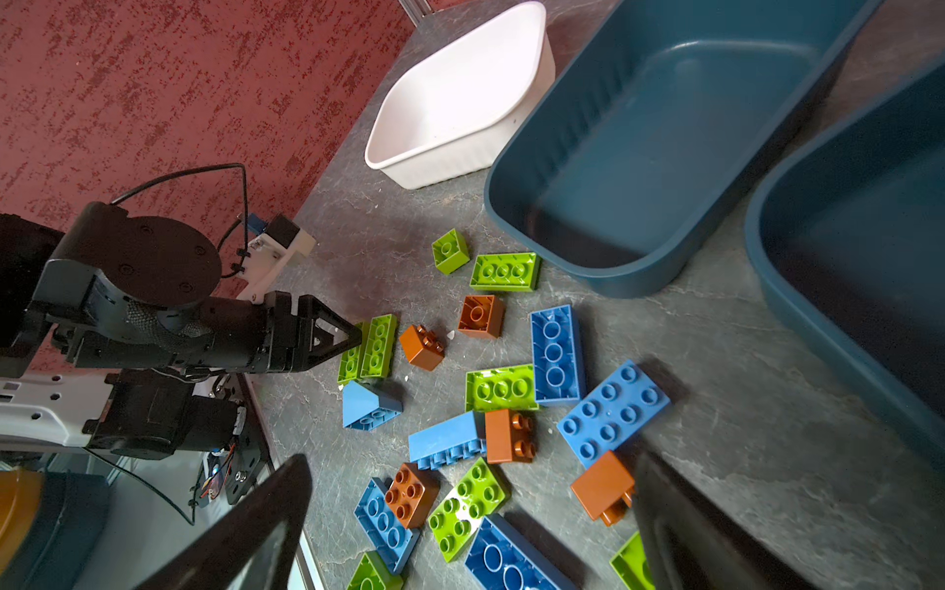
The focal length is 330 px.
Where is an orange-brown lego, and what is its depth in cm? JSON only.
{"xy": [415, 488], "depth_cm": 25.5}
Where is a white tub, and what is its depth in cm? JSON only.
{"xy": [454, 109], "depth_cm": 47.6}
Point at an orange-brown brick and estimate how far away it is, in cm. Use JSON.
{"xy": [510, 427], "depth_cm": 22.4}
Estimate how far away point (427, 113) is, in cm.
49.5
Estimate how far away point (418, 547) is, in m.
0.261
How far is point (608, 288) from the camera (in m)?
0.217
